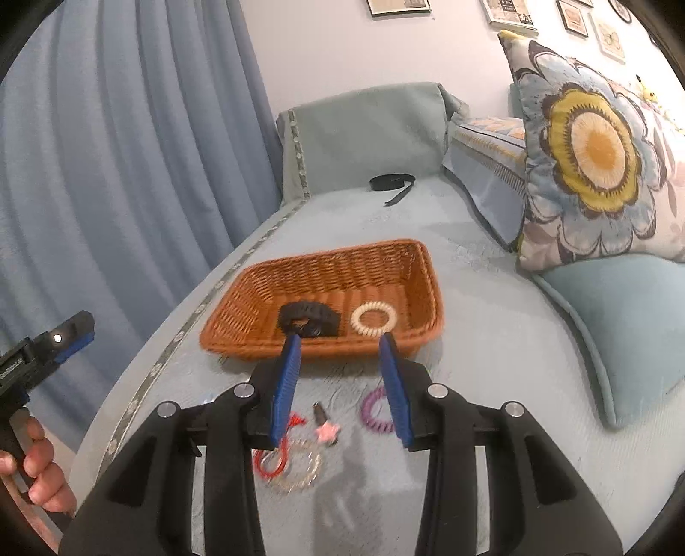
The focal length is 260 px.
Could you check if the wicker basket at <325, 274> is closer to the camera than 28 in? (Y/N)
Y.

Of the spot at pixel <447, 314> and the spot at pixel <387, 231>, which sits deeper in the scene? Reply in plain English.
The spot at pixel <387, 231>, it's more distant.

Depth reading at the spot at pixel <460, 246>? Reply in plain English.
Somewhere near 18.5 in.

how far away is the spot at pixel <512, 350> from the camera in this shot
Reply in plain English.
Approximately 9.8 in.

